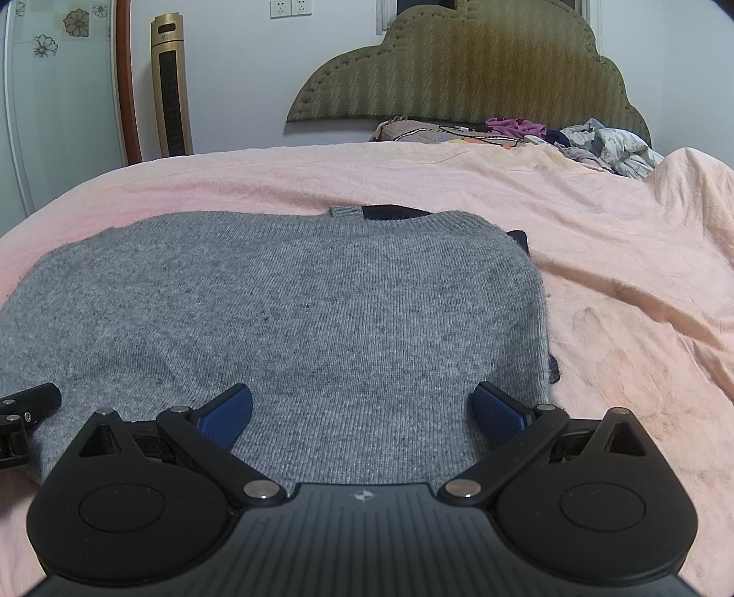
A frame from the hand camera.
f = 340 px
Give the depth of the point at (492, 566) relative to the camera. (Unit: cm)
Depth: 3.7 cm.

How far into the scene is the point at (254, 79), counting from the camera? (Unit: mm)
1115 mm, roughly.

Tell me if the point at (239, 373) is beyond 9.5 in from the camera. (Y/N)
N.

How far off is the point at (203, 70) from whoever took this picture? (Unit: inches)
Looks like 41.1 in.

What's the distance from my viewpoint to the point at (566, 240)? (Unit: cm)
The depth is 27.0 cm.

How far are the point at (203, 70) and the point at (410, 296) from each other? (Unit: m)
approx 1.478 m

